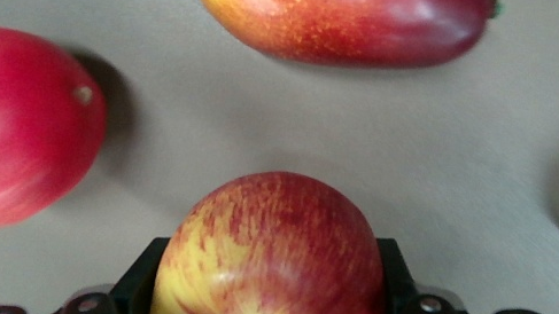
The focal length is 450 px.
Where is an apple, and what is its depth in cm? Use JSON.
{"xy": [271, 288], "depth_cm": 10.9}
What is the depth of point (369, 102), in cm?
21.4
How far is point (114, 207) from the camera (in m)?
0.22
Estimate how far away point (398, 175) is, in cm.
21.8
